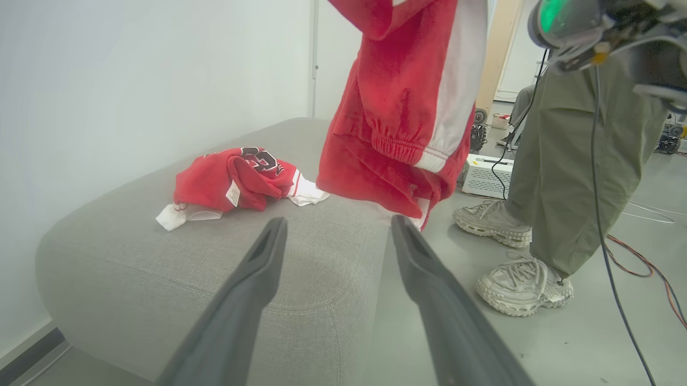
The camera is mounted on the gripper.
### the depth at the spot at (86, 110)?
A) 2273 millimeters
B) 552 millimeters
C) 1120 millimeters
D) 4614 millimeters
B) 552 millimeters

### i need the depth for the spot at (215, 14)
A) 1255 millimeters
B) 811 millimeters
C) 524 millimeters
B) 811 millimeters

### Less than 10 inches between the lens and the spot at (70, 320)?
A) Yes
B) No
B) No

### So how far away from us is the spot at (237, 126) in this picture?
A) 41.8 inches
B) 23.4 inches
A) 41.8 inches

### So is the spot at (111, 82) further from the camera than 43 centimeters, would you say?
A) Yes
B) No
A) Yes

